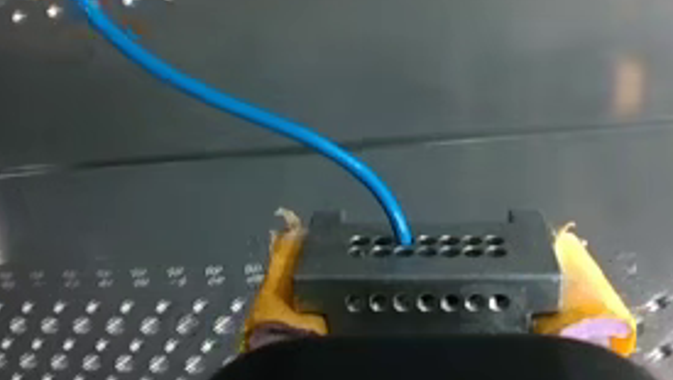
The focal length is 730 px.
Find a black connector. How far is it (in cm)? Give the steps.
Pixel: (431, 285)
Edge pixels: (297, 272), (559, 272)
Size in pixels = 559 - 297 = 262 px
Real size ≈ 4.0 cm
Distance from the camera = focal length × real size / size in pixels = 730 × 4.0 / 262 = 11.1 cm
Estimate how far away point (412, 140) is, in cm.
29.1
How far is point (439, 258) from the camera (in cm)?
11.4
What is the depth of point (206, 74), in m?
0.309
